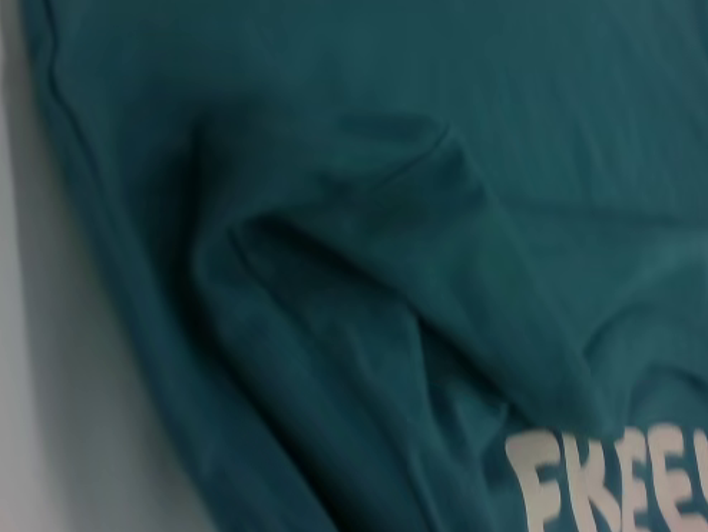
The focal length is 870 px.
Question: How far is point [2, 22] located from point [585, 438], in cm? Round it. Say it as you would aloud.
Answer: twenty-seven centimetres

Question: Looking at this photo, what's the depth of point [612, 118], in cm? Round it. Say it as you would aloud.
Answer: forty-seven centimetres

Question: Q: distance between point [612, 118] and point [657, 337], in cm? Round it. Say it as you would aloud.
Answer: twelve centimetres

